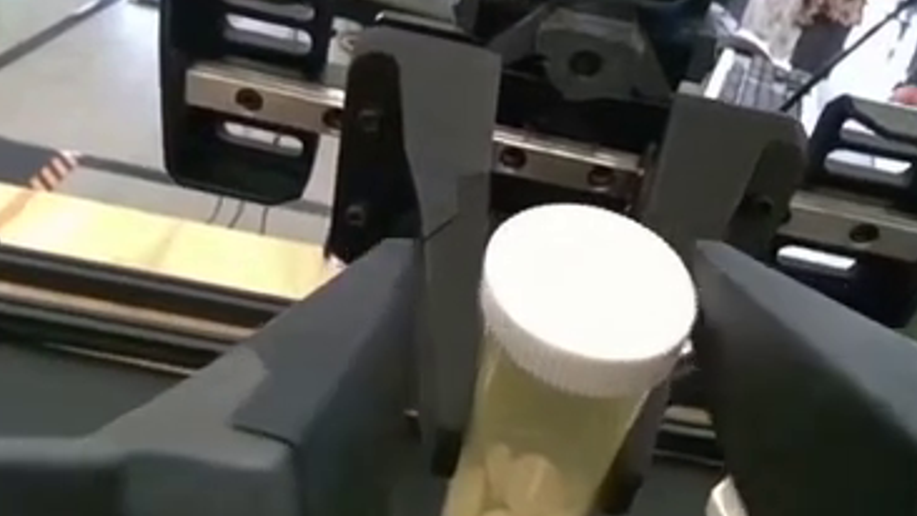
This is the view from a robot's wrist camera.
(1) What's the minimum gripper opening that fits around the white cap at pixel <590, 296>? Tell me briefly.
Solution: 2.6 cm
